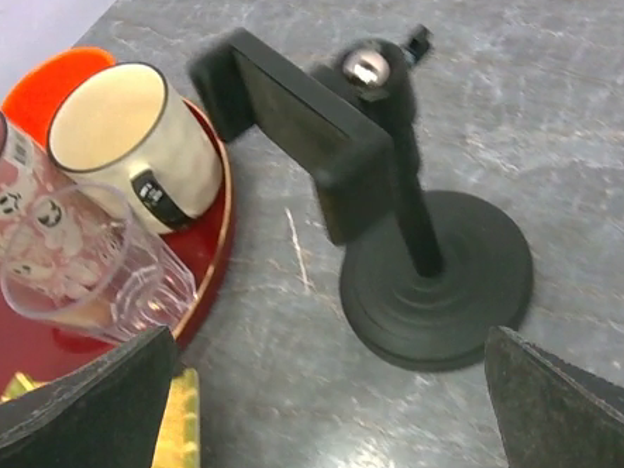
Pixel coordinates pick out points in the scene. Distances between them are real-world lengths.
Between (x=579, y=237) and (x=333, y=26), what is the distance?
27.1 centimetres

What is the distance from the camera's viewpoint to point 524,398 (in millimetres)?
115

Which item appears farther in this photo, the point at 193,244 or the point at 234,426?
the point at 193,244

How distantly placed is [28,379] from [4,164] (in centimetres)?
13.1

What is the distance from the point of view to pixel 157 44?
53.6cm

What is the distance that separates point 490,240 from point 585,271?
0.177 feet

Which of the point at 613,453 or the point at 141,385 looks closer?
the point at 613,453

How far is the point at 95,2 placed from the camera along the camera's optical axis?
2.090 ft

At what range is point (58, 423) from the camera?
8.9 centimetres

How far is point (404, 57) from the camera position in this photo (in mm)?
183

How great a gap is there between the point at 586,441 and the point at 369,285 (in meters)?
0.232

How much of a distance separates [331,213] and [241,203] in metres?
0.255

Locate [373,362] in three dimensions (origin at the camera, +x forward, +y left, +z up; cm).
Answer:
(31.2, -3.6, -7.4)

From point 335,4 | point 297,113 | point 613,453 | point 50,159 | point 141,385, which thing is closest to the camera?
point 613,453

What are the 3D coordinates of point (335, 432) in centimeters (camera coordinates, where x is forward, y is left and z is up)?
(30.0, -1.3, -11.0)

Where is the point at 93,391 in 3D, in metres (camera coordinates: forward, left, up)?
(0.102, 0.041, -0.029)

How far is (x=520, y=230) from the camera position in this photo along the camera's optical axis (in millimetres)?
311

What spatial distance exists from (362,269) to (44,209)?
0.197 metres

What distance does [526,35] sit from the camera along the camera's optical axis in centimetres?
39.3

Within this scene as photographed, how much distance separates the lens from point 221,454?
315 mm

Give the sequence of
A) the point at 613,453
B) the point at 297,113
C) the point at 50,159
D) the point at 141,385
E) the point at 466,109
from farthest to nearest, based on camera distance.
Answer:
the point at 466,109, the point at 50,159, the point at 297,113, the point at 141,385, the point at 613,453

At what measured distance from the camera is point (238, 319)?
1.170 feet
